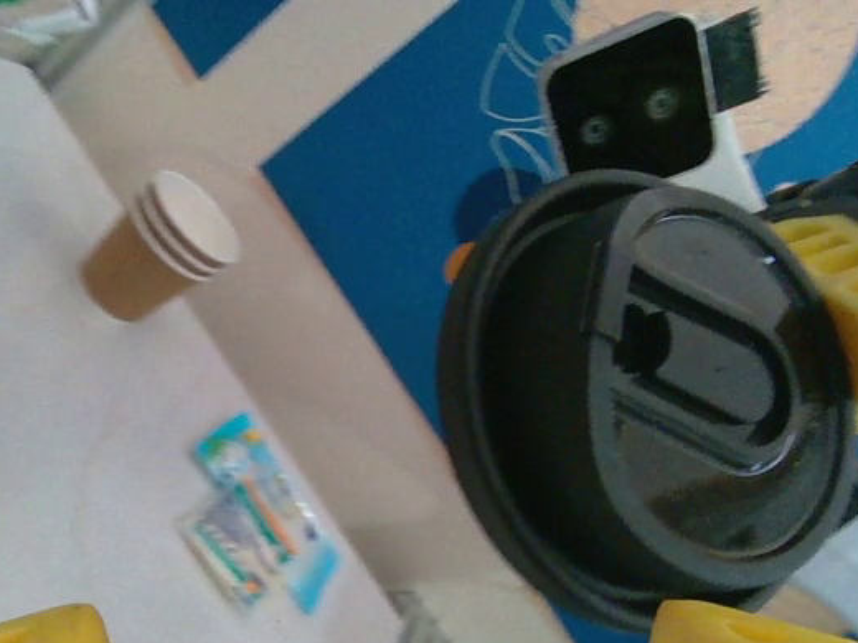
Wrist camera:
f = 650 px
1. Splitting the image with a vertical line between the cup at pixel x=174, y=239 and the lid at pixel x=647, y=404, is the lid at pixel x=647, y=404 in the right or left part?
right
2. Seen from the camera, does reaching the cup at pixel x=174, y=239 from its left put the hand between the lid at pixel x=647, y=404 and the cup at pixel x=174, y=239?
no
